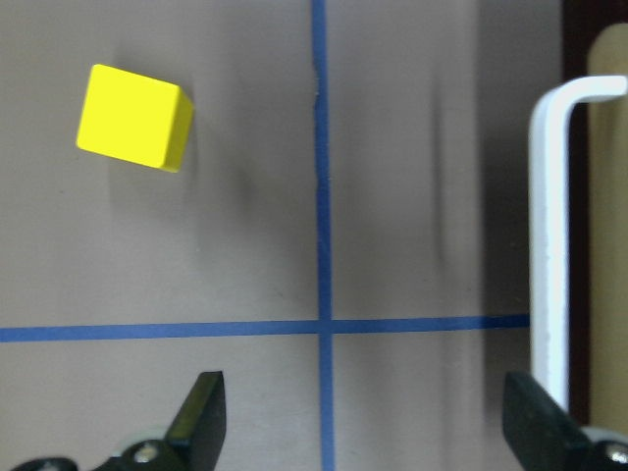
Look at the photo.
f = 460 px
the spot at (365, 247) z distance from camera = 32.9 centimetres
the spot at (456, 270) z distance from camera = 33.9 centimetres
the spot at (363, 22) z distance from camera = 31.0 centimetres
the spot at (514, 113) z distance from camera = 33.0 centimetres
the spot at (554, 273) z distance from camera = 17.2 centimetres
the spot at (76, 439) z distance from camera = 32.2 centimetres
